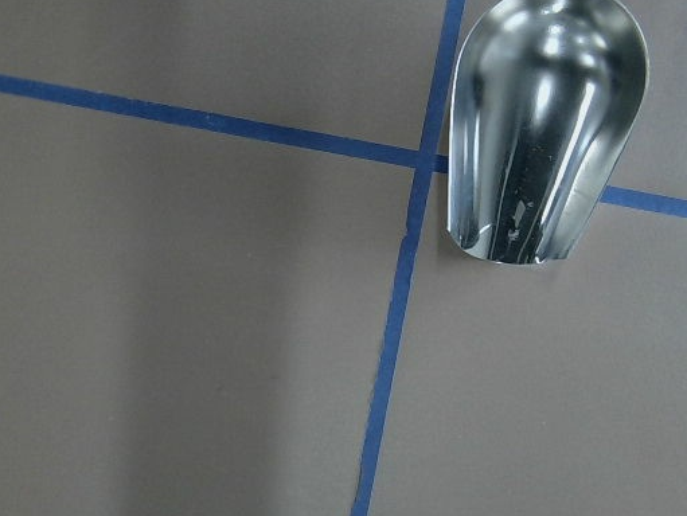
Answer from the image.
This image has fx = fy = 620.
The real-world distance between pixel (308, 94) and pixel (487, 422) is approximately 8.3 inches.
The scene depth at pixel (487, 422) is 13.9 inches.
The depth of pixel (662, 200) is 13.4 inches.
The Euclidean distance from pixel (432, 348) to pixel (67, 386) measures 8.2 inches.
The camera sees pixel (67, 386) at a depth of 14.3 inches.
Pixel (672, 247) and pixel (662, 200) sit about 1.1 inches from each other.
